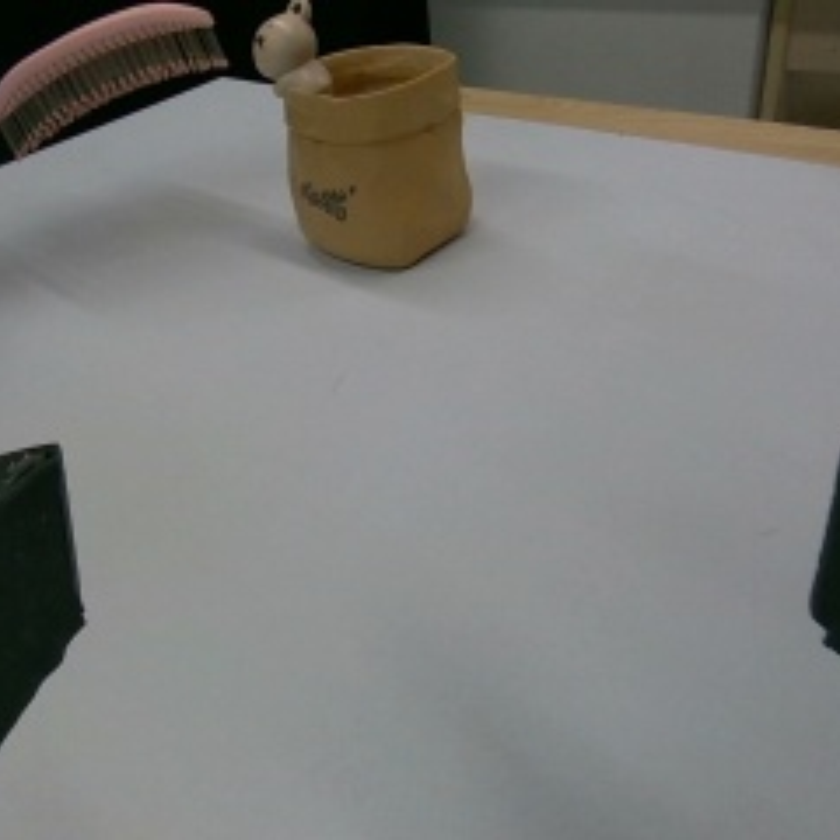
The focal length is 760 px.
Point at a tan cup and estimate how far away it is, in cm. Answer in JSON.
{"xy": [376, 166], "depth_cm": 30.9}
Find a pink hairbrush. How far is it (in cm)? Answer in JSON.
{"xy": [145, 43], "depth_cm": 35.7}
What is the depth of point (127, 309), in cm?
35.7
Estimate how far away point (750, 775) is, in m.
0.15
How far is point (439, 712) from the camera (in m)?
0.17
